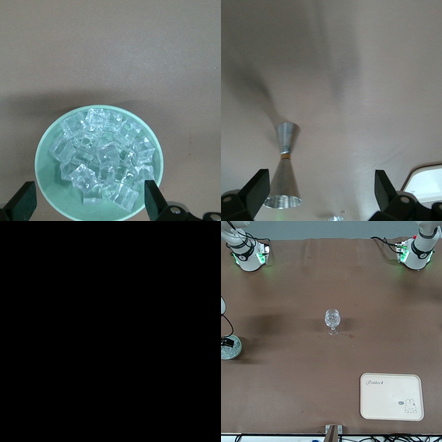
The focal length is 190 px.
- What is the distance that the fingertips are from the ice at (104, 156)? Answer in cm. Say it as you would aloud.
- five centimetres
